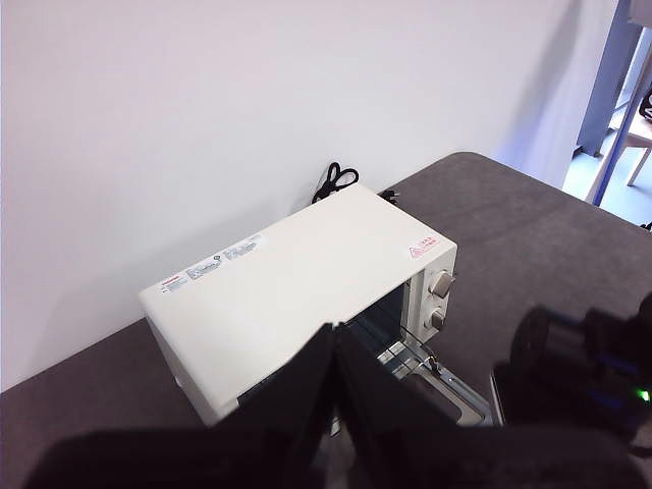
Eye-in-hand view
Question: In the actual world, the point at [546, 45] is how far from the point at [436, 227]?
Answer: approximately 65.1 centimetres

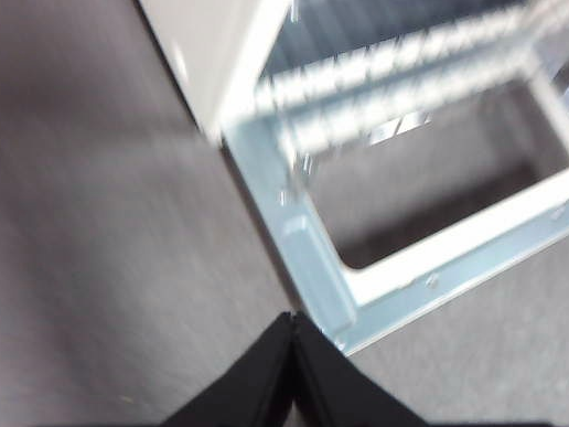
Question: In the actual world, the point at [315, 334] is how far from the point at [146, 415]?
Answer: approximately 22.3 centimetres

